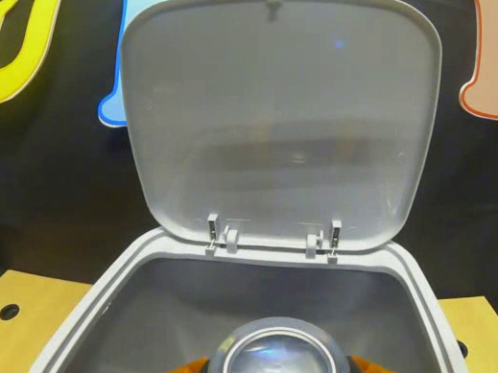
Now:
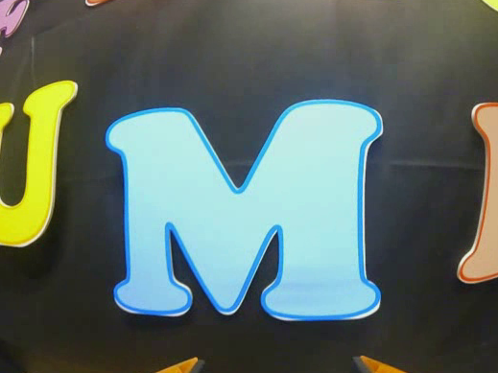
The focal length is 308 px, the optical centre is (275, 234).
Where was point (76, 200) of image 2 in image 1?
[69, 49]
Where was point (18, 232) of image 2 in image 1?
[8, 86]
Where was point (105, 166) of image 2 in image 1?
[103, 11]
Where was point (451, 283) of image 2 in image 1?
[452, 107]
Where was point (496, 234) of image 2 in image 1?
[493, 76]
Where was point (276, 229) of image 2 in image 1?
hidden
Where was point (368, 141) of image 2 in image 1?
out of view
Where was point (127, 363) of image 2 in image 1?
[106, 211]
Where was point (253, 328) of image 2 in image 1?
hidden
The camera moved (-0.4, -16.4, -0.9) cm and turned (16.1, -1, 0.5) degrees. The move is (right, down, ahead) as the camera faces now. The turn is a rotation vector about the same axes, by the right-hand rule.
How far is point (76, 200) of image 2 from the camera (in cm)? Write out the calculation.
Match in image 1: (69, 49)
Lens distortion: too large to triangulate
Depth ≈ 37.4 cm
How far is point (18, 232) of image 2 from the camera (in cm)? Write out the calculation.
Match in image 1: (8, 86)
Lens distortion: too large to triangulate
Depth ≈ 37.5 cm
